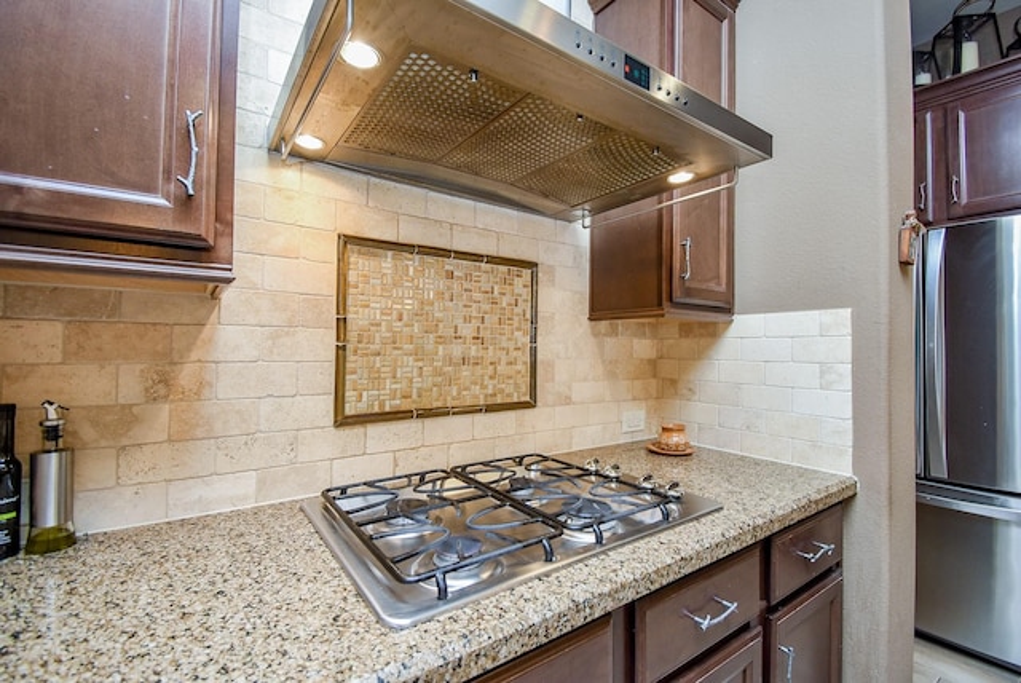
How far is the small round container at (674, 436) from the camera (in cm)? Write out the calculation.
Endpoints: (655, 441), (689, 441)
Physical span ≈ 12.4 cm
Apparent span = 689 - 655 = 34 px
Focal length ≈ 460 px
Depth = focal length * physical span / apparent span = 460 * 12.4 / 34 = 167.8 cm
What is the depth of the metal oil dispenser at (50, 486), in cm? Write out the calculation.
Endpoints: (49, 400), (49, 553)
Physical span ≈ 28.0 cm
Apparent span = 553 - 400 = 153 px
Depth = focal length * physical span / apparent span = 460 * 28.0 / 153 = 84.2 cm
